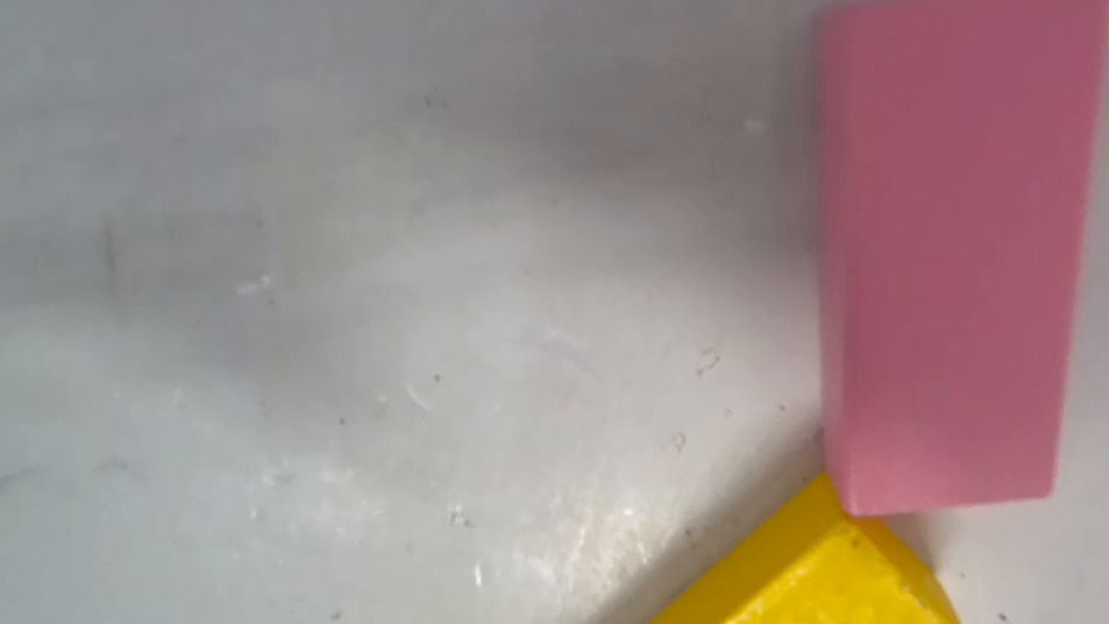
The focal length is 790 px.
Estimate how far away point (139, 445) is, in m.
0.116
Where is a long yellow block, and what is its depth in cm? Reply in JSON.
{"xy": [817, 618], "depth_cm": 11.3}
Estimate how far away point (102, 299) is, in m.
0.107
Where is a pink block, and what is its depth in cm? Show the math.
Pixel: (957, 79)
Endpoints: (824, 248), (1080, 245)
Size in the image = sqrt((1080 - 824)^2 + (248 - 245)^2) = 256 px
Actual size ≈ 3.0 cm
Distance from the camera = focal length * actual size / size in the image = 790 * 3.0 / 256 = 9.3 cm
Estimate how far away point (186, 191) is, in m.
0.101
